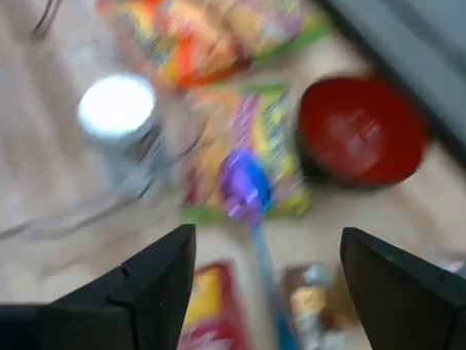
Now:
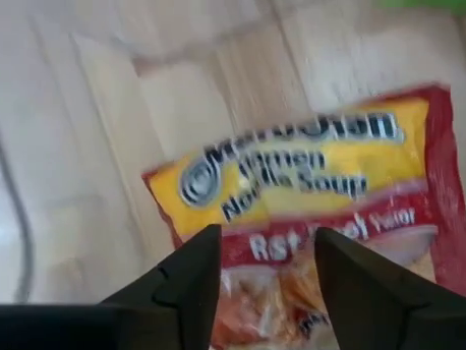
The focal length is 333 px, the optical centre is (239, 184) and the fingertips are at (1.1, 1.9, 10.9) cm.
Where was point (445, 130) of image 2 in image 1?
[230, 284]
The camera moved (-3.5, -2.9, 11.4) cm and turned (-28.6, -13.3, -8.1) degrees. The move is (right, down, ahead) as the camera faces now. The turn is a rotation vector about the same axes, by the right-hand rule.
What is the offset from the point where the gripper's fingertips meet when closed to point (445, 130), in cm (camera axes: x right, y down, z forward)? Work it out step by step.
In image 1: (230, 284)
Lens distortion: small
Corrected for the turn = (230, 284) rotated by (28.6, 13.3, 8.1) degrees = (307, 117)
Shift in x = 307 - 445 = -138 px
Pixels from centre = 307 - 239 = 68 px
Depth = (focal length * move right - pixels from centre * move ahead) / shift = (333 * (-3.5) - 68 * 11.4) / (-138) = (-1165.5 - 775.2) / (-138) = -1940.7 / (-138) = 14.1 cm
Right of the camera = (x - centre x) * depth / focal length = (445 - 239) * 14.1 / 333 = 8.7 cm
Down from the camera = (y - centre y) * depth / focal length = (130 - 184) * 14.1 / 333 = -2.3 cm
Offset = (right, down, depth) - fingertips = (8.7, -2.3, 14.1) - (1.1, 1.9, 10.9) = (7.6, -4.2, 3.2) cm
If I closed now, would that point be between the fingertips? no
